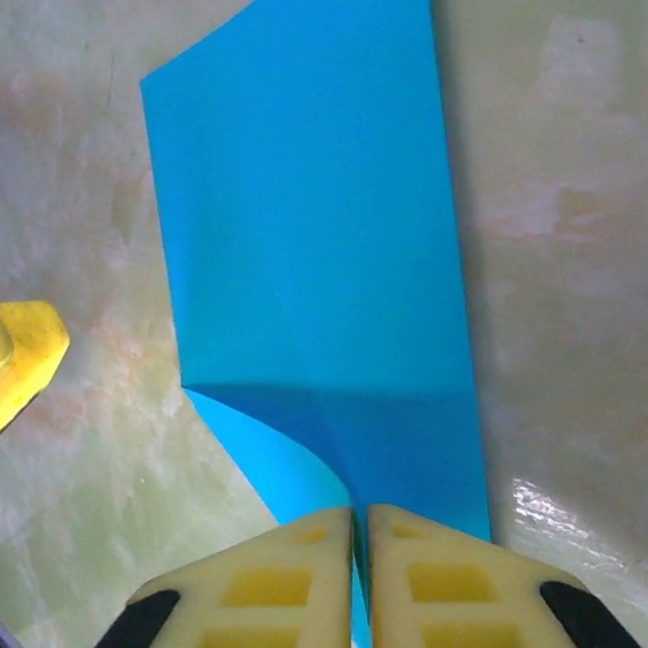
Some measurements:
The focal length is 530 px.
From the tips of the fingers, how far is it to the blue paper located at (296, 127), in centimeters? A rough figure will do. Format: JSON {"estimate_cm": 9}
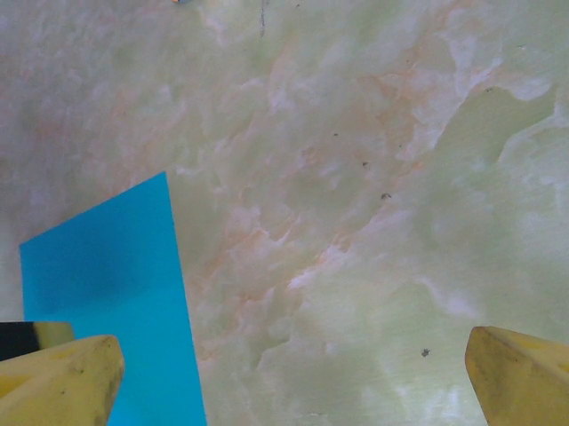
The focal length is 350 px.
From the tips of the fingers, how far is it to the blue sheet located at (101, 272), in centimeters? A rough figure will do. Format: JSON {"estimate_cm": 22}
